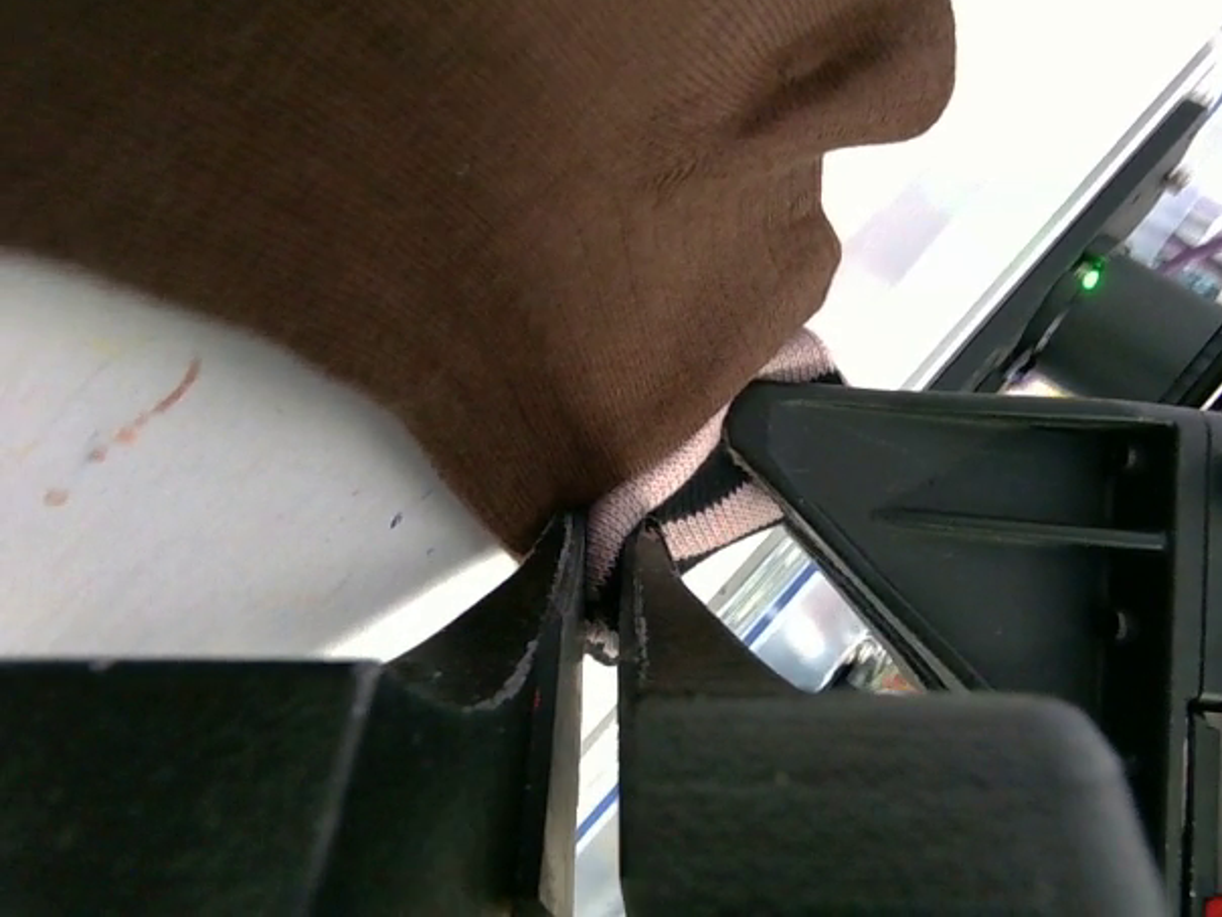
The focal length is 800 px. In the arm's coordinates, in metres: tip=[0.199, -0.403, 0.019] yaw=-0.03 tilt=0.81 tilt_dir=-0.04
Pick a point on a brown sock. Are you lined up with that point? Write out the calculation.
Brown sock: pixel (506, 179)
Where the gripper would land if it went straight down: (576, 498)
Gap right in the picture ≈ -0.007 m
Gap up in the picture ≈ 0.075 m
Picture right, in the arm's axes = (cos(yaw), sin(yaw)) = (cos(-0.03), sin(-0.03)) = (1.000, -0.030)
Picture up, in the arm's axes = (-sin(yaw), cos(yaw)) = (0.030, 1.000)
Move = gap right × picture right + gap up × picture up = -0.007 × (1.000, -0.030) + 0.075 × (0.030, 1.000) = (-0.005, 0.075) m
Goal = tip + move = (0.199, -0.403) + (-0.005, 0.075) = (0.194, -0.328) m
Distance to move = √((-0.005)² + 0.075²) = 0.075 m
Lined up (within 0.02 m)? 0.075 ≥ 0.02, so no
